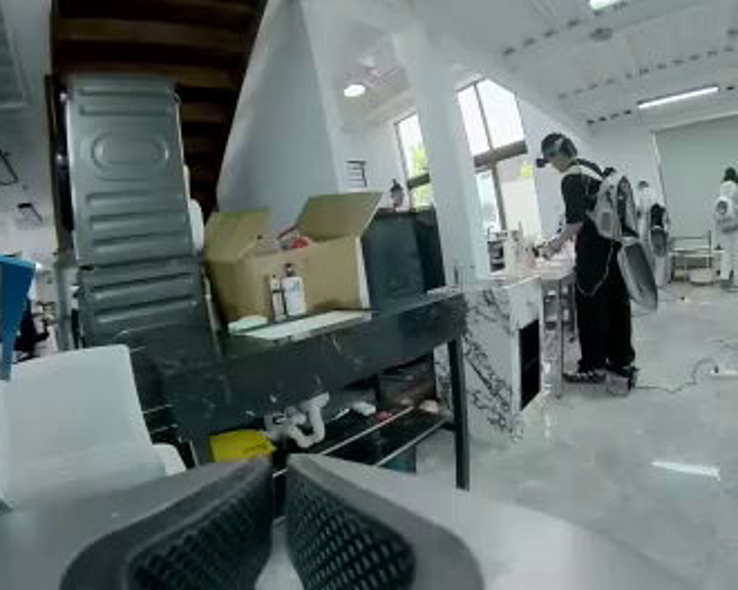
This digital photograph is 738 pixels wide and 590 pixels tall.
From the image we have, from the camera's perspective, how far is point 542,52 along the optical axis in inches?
121.28

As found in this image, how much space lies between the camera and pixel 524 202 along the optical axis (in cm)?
563.2

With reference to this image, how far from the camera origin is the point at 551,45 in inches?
117.82

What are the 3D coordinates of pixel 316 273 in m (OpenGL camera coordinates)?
(-0.218, 0.090, -1.419)

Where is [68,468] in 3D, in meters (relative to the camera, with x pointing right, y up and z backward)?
(-0.850, -0.541, -0.681)

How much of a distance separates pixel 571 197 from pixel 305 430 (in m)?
2.06

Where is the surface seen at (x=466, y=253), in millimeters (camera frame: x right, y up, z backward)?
(667, 276, -2348)

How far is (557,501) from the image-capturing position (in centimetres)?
126.8

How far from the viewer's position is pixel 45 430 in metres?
0.67

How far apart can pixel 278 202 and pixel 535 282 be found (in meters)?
1.71

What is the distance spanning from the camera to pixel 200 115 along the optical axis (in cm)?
210.5

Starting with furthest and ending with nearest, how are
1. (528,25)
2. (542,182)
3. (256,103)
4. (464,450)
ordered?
(542,182), (528,25), (256,103), (464,450)

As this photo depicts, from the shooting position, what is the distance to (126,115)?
1077mm

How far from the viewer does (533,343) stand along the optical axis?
6.019 feet

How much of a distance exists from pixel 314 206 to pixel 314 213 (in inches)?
2.38

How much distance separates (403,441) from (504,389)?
2.451 feet

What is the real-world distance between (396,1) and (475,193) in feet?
4.92

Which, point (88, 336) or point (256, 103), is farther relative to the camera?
point (256, 103)

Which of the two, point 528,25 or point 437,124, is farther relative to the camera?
point 528,25

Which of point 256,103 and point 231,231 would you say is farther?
point 256,103

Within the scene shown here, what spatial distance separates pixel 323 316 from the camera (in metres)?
1.28

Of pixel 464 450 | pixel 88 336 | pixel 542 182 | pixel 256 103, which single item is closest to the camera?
pixel 88 336

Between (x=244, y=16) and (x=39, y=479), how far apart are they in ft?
8.78
